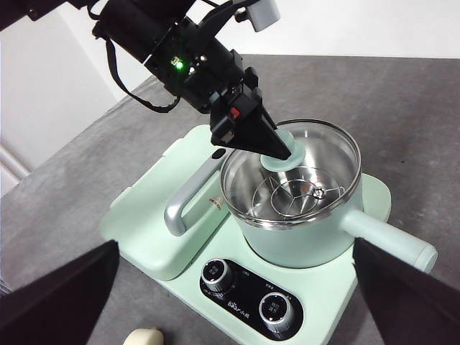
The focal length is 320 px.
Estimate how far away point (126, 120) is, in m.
0.87
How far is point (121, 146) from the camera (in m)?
0.79
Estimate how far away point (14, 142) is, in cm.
138.6
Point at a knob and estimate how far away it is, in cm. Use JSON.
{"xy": [275, 308], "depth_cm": 32.6}
